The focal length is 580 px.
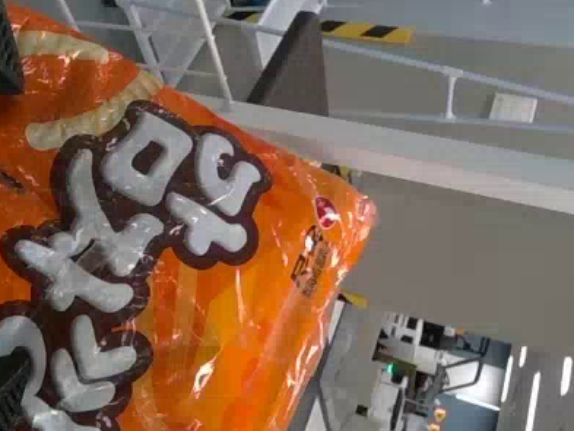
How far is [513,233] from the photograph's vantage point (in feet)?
5.529

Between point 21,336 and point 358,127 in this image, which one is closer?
point 21,336

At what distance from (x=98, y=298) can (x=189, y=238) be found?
0.028m

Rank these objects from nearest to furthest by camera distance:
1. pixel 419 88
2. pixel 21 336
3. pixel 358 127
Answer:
pixel 21 336
pixel 358 127
pixel 419 88

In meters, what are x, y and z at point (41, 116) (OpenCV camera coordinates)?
(-0.064, -0.026, 0.147)

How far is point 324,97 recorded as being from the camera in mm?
1371

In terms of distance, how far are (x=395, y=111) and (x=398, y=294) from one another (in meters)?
0.771

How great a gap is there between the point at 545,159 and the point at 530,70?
176.1cm

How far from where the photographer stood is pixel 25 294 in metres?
0.139

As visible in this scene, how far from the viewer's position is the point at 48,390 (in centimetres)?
13.9

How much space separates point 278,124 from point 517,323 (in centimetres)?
197.9

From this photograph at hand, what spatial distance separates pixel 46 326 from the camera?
140mm

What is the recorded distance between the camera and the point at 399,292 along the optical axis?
216.3cm

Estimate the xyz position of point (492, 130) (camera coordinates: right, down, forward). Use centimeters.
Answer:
(57.5, -23.8, 165.9)

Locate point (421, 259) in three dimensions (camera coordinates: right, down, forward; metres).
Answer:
(0.444, 0.147, 1.948)

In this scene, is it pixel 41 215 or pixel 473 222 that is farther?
pixel 473 222

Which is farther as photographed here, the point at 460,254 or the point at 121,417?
the point at 460,254

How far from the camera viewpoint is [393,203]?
1782mm

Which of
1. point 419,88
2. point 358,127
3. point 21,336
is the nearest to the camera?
point 21,336

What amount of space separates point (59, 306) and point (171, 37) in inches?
74.05

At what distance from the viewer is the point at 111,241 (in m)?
0.147

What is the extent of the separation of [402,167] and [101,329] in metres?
0.155

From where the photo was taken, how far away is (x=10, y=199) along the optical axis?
141 millimetres
